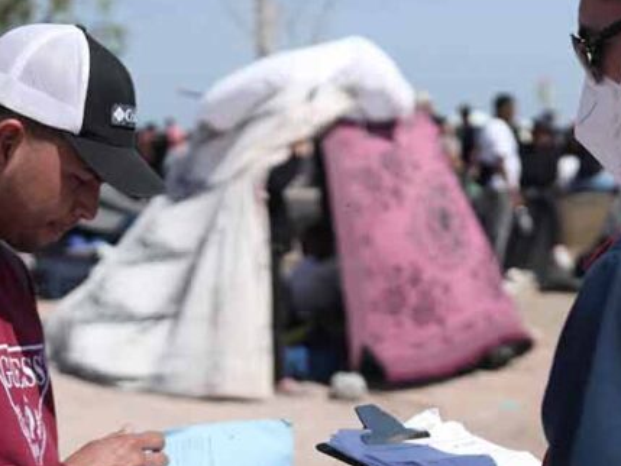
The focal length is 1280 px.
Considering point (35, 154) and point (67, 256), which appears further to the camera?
point (67, 256)

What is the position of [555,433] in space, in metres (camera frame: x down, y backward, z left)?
(0.21, -1.34, -0.25)

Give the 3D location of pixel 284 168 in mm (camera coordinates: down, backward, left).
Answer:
(-457, -9143, 188)

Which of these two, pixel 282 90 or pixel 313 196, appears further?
pixel 313 196

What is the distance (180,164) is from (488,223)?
234 inches

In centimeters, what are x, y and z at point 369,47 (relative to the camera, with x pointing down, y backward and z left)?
(-133, -925, -42)

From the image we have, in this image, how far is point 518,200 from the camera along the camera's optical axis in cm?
1479

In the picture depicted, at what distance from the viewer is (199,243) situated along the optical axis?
895cm

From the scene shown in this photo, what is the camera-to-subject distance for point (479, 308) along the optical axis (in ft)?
31.8

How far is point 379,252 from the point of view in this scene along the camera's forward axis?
9.16 meters

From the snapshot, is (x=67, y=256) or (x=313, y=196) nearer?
(x=67, y=256)

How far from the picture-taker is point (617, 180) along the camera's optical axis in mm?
1817

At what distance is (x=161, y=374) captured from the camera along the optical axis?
8.71 meters

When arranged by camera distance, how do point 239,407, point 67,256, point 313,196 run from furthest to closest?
point 313,196, point 67,256, point 239,407

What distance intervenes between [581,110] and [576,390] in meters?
0.57

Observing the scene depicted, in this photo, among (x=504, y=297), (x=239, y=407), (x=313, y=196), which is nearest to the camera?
(x=239, y=407)

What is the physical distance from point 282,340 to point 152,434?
676cm

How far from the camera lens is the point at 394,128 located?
9509 mm

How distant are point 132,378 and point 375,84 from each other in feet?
8.86

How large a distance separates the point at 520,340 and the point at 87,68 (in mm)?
8239

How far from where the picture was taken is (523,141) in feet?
56.7

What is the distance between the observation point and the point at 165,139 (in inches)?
793

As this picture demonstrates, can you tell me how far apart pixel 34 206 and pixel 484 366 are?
7.99m
